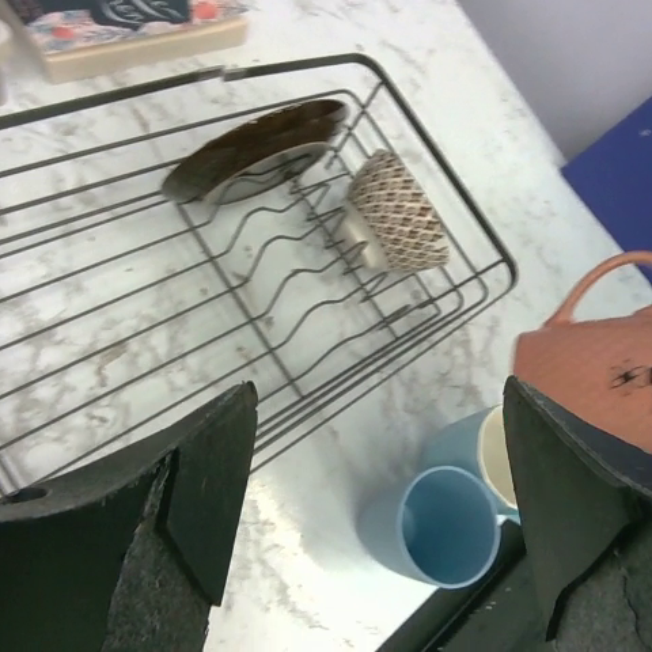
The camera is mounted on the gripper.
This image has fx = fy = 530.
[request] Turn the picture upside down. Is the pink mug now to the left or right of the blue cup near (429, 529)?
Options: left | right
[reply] left
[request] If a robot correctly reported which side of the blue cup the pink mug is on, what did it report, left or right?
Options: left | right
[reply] right
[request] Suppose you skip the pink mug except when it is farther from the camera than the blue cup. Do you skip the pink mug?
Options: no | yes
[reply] yes
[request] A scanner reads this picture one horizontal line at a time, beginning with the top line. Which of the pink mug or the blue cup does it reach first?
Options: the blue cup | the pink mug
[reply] the pink mug
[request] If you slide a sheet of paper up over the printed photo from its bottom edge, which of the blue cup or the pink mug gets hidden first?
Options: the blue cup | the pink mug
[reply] the blue cup
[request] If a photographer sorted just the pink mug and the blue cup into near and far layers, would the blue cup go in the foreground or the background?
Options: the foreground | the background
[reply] the background
